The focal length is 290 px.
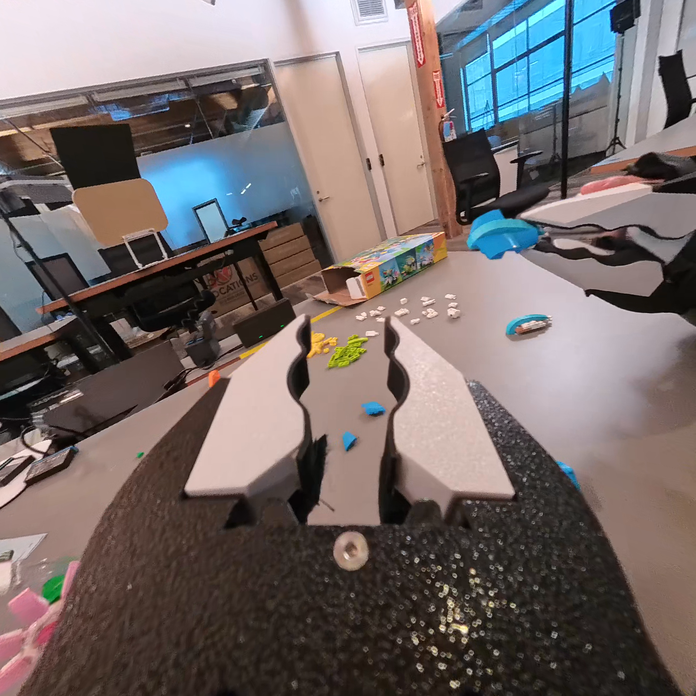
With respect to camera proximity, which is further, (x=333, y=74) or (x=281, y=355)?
(x=333, y=74)

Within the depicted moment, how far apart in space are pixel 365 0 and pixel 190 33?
225.3 centimetres

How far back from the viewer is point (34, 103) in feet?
8.57

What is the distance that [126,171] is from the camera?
1331mm

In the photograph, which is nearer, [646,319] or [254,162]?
[646,319]

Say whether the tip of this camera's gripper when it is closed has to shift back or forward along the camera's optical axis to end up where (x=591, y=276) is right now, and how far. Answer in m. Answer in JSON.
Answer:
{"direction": "forward", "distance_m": 0.053}

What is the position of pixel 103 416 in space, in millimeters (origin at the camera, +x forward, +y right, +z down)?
(571, -477, 134)

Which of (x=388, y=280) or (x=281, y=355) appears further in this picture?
(x=388, y=280)

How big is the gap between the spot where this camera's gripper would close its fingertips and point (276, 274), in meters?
4.14

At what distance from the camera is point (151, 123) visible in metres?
3.04

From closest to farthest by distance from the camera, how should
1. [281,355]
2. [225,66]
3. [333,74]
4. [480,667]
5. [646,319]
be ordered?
[480,667] < [281,355] < [646,319] < [225,66] < [333,74]

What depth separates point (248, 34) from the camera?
316.1 cm

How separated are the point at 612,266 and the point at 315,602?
0.849 feet

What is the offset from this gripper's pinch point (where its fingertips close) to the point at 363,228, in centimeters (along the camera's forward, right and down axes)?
(438.4, 24.5, -183.5)

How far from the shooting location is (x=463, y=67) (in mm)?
4923

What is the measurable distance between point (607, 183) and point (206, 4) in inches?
181.01

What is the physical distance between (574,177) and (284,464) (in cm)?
617.6

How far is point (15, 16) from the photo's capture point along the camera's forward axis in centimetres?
238.0

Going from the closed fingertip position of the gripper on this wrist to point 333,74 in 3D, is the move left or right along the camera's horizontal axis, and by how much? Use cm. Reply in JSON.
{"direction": "left", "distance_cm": 18.4}

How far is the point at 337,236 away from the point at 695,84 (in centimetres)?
488.4

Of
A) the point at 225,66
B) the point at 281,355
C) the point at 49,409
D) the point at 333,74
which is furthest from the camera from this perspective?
the point at 333,74

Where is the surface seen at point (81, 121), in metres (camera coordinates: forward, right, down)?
(2.925, -2.674, -2.271)

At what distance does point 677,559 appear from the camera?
0.15 metres

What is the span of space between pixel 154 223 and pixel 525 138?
5.85m

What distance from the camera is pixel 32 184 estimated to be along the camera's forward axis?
121.1cm

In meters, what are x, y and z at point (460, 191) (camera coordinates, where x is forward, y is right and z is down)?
(2.407, 0.931, -1.292)

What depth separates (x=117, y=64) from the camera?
2744mm
